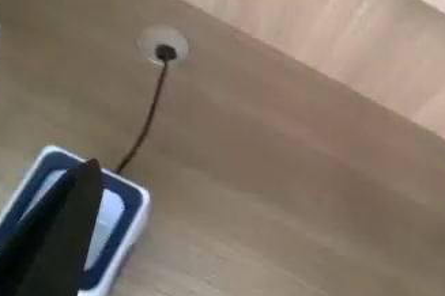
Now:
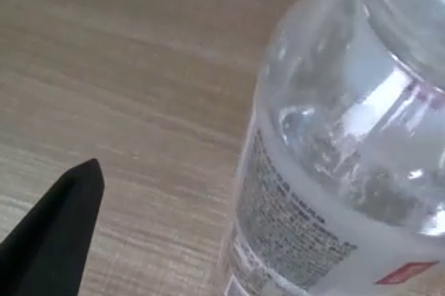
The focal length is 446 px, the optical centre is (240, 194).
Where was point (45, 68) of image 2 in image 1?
[208, 224]
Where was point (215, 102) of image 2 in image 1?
[299, 254]
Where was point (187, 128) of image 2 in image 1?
[285, 270]
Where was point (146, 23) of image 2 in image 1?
[260, 196]
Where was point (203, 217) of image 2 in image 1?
out of view
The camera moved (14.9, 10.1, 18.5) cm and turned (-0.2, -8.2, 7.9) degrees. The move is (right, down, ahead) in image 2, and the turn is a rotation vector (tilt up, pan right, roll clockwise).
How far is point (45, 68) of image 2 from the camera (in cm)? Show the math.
In image 1: (208, 224)
Lens distortion: small
Corrected for the turn = (208, 224) rotated by (0.2, 8.2, -7.9) degrees = (276, 222)
Shift in x = 276 - 45 = 231 px
Pixels from centre = 276 - 240 = 36 px
Depth = (focal length · move right - pixels from centre · move ahead) / shift = (446 · 14.9 - 36 · 18.5) / 231 = (6645.4 - 666) / 231 = 5979.4 / 231 = 25.9 cm
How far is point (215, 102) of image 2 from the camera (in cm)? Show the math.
In image 1: (299, 254)
Lens distortion: small
Corrected for the turn = (299, 254) rotated by (0.2, 8.2, -7.9) degrees = (373, 241)
Shift in x = 373 - 215 = 158 px
Pixels from centre = 373 - 240 = 133 px
Depth = (focal length · move right - pixels from centre · move ahead) / shift = (446 · 14.9 - 133 · 18.5) / 158 = (6645.4 - 2460.5) / 158 = 4184.9 / 158 = 26.5 cm
